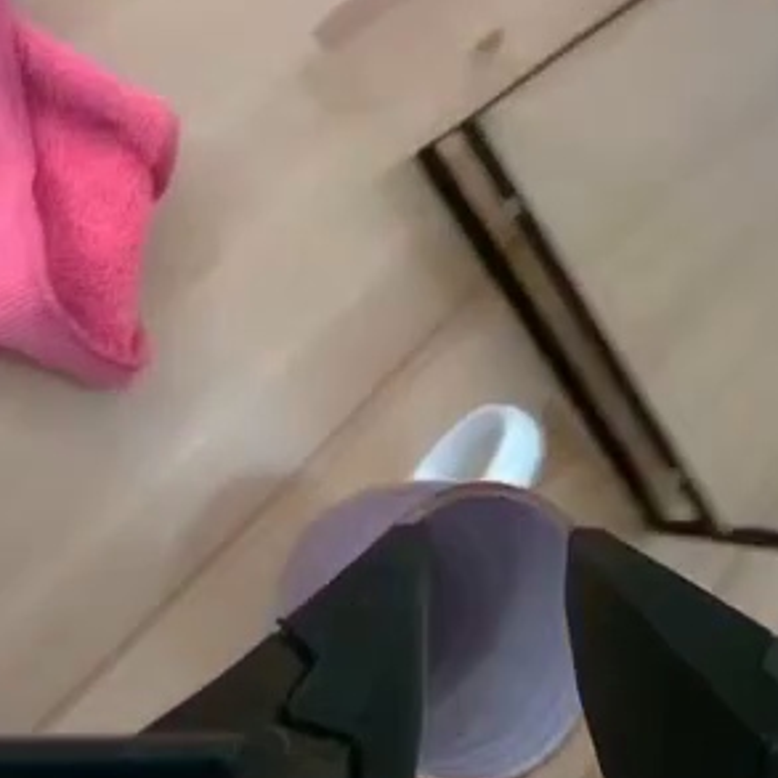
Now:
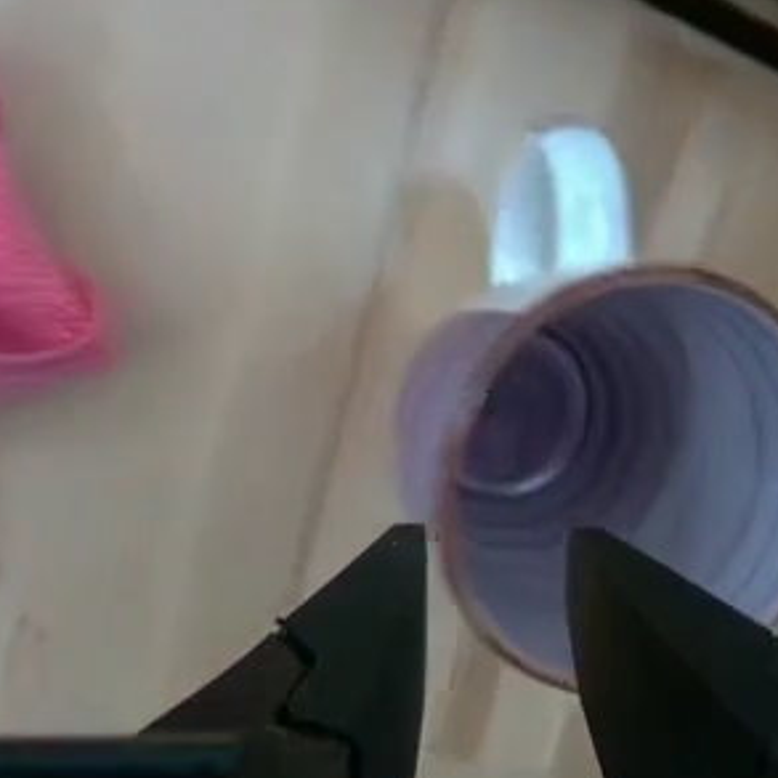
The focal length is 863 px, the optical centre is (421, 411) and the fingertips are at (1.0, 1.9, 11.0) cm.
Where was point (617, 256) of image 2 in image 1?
[522, 488]
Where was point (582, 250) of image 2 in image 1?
[501, 477]
